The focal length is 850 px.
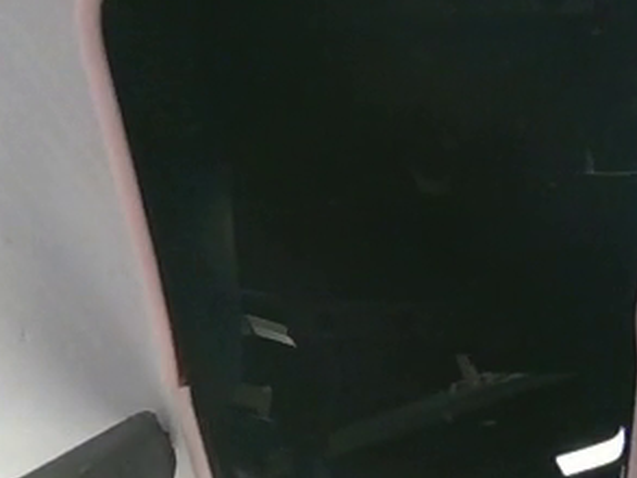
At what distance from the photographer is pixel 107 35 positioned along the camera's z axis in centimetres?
11.8

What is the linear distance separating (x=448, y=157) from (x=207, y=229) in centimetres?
3.7

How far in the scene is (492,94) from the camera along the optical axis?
114 mm

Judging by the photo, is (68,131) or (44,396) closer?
(68,131)

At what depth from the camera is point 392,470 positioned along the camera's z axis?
5.61 inches

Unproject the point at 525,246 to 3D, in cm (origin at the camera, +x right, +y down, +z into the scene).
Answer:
(3.0, 0.1, 12.2)

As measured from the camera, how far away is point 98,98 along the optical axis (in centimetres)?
12.4

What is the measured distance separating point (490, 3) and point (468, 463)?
0.075 meters

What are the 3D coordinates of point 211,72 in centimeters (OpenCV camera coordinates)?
(-1.4, -2.2, 11.8)

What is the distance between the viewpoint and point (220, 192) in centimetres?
12.4

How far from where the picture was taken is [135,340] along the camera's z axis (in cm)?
14.6

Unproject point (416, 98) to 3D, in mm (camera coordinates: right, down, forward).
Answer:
(13, -19, 115)

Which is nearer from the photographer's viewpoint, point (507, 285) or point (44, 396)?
point (507, 285)

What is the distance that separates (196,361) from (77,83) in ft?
0.148

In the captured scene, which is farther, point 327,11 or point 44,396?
point 44,396

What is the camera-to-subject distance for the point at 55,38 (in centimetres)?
12.3

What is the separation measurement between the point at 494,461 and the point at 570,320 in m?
0.030

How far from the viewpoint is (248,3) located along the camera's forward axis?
0.372 feet

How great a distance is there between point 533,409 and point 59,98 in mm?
86

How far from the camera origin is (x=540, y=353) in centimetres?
12.9

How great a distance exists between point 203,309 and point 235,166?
2.4cm
